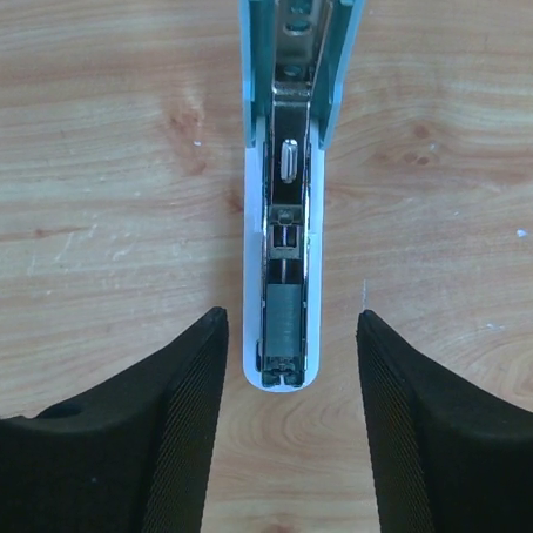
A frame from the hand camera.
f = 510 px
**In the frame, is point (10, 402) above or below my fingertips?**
below

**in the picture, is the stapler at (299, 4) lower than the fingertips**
nope

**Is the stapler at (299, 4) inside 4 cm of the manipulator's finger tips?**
nope

